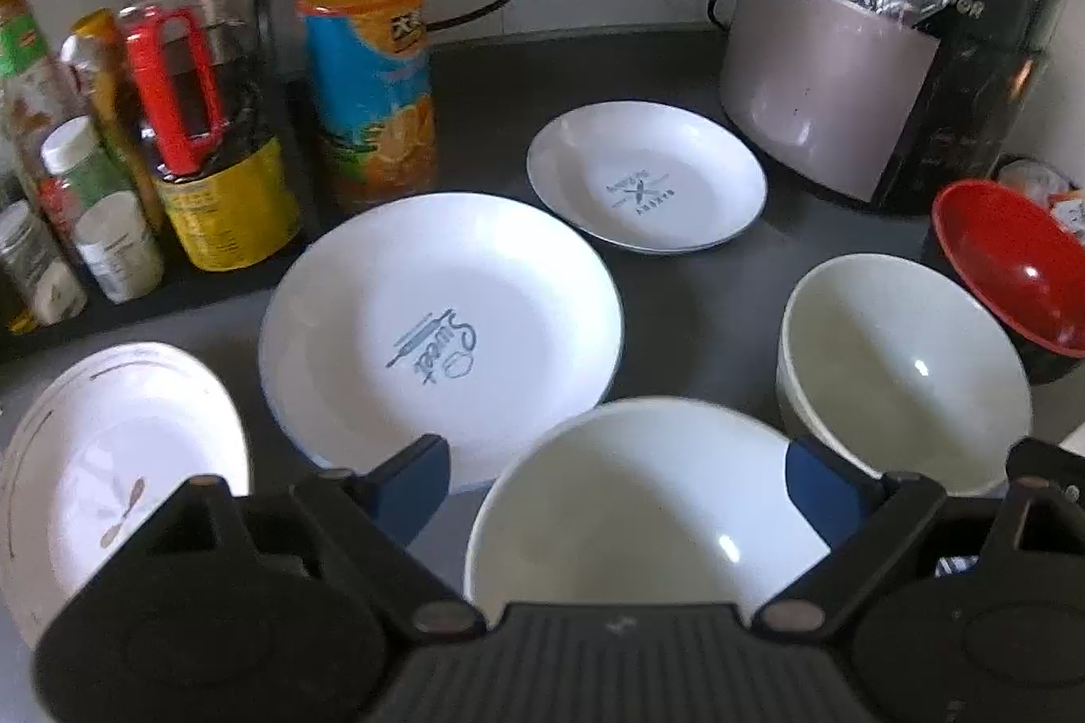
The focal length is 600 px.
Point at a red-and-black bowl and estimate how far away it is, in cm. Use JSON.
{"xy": [1023, 266], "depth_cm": 40.5}
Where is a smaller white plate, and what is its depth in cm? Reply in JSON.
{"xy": [647, 178], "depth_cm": 46.5}
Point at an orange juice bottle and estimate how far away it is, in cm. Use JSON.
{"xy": [362, 7], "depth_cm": 28.4}
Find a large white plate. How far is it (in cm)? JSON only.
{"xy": [441, 333], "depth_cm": 35.0}
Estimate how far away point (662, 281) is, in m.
0.402
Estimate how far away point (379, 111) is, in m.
0.337
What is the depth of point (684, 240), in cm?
42.1
